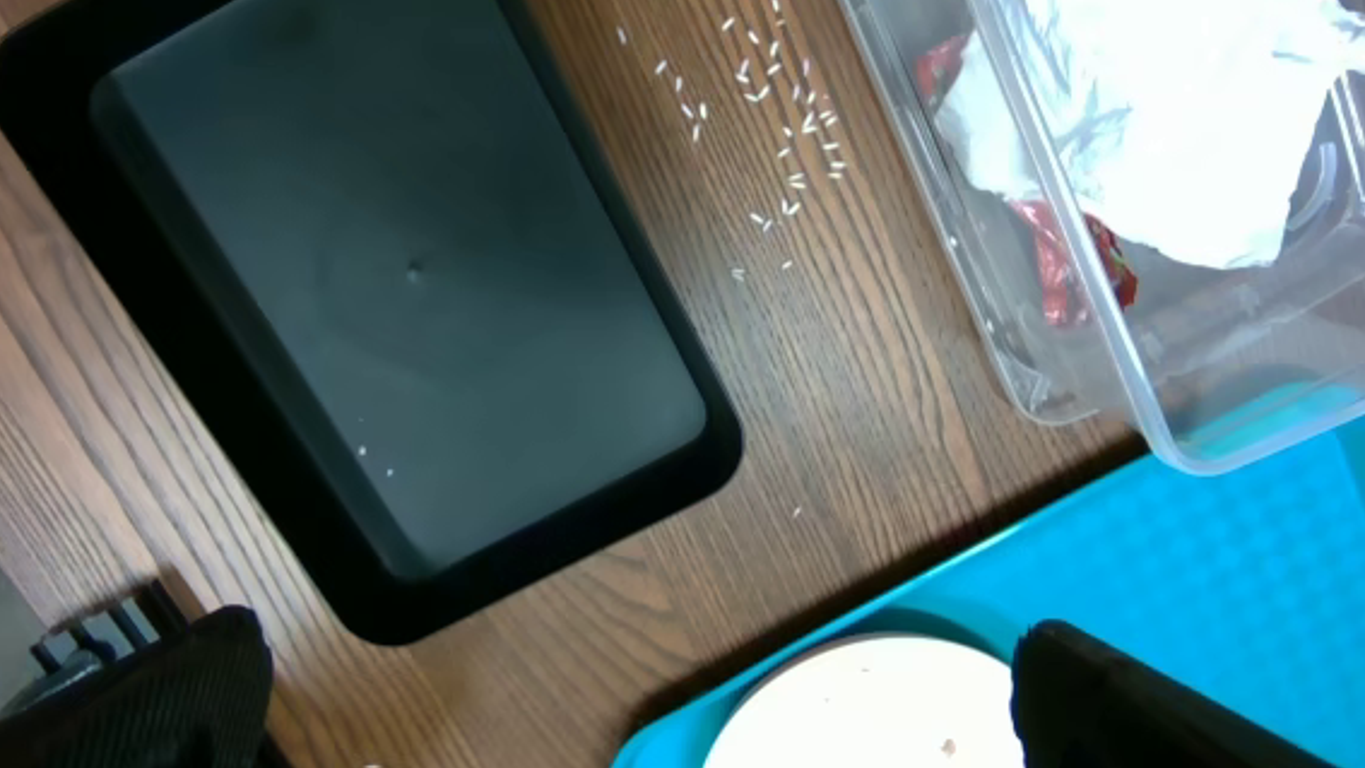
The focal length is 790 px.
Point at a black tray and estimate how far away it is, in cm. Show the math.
Location: (302, 143)
Edge pixels: (163, 362), (591, 140)
Size in pixels = sqrt((591 - 163)^2 + (362 - 140)^2) = 482 px
Actual size: about 19.1 cm
Distance from the camera = focal length * actual size / size in pixels = 790 * 19.1 / 482 = 31.3 cm
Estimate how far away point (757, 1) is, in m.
0.32
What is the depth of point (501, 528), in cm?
35.9
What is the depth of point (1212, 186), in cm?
30.9
